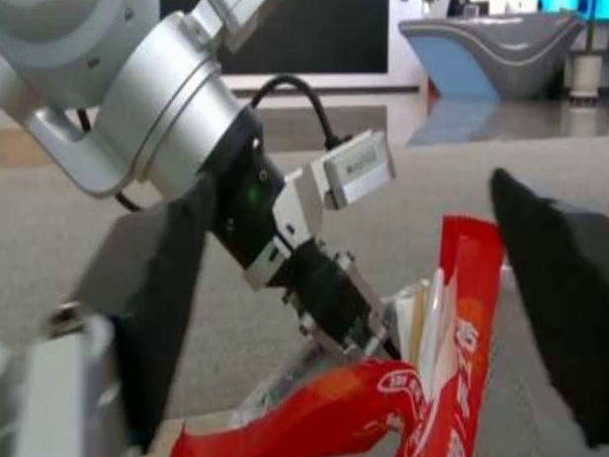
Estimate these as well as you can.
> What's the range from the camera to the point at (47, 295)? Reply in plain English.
The depth of the point at (47, 295) is 121.6 cm.
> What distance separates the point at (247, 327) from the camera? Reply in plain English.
Seen from the camera, the point at (247, 327) lies at a depth of 114.1 cm.
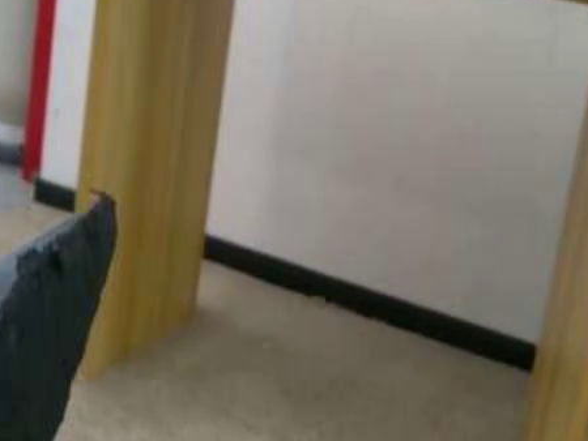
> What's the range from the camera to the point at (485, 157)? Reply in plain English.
The depth of the point at (485, 157) is 141.9 cm.
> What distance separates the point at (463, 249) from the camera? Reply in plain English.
Seen from the camera, the point at (463, 249) lies at a depth of 144.3 cm.
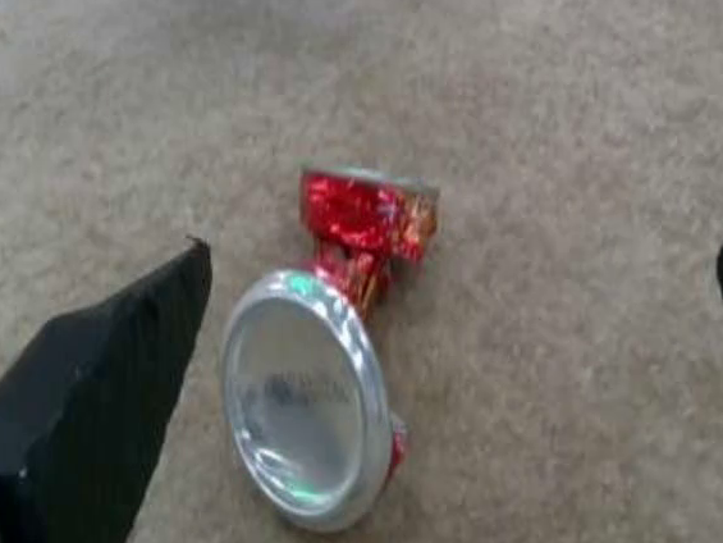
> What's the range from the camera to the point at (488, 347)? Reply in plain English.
The depth of the point at (488, 347) is 22.7 cm.
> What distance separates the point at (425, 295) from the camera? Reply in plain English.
Seen from the camera, the point at (425, 295) lies at a depth of 24.4 cm.
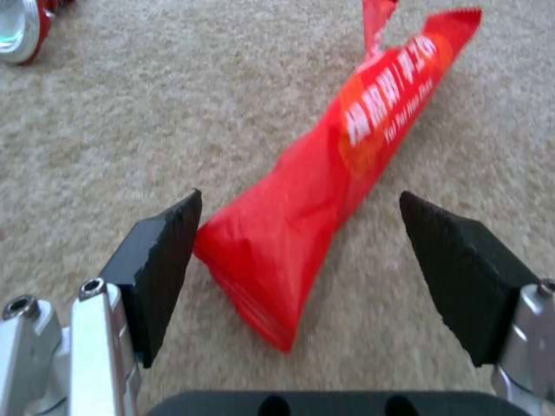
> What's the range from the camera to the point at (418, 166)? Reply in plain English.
The depth of the point at (418, 166) is 18.5 cm.
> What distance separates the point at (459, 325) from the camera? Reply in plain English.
Seen from the camera, the point at (459, 325) lies at a depth of 9.5 cm.
